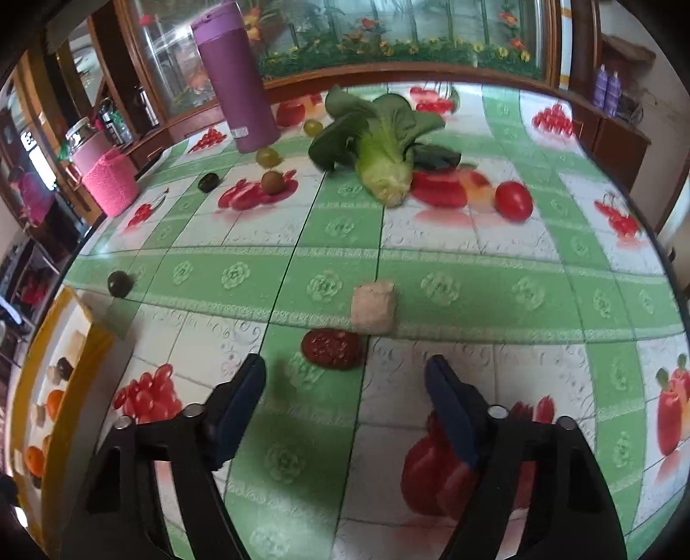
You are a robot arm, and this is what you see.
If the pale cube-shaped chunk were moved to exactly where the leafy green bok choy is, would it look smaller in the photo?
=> Yes.
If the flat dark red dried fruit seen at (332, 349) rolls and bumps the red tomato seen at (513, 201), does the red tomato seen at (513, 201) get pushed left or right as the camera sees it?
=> Right.
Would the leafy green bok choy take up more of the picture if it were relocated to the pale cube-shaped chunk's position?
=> Yes.
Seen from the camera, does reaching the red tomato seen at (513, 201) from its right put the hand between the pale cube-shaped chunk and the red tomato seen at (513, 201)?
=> No.
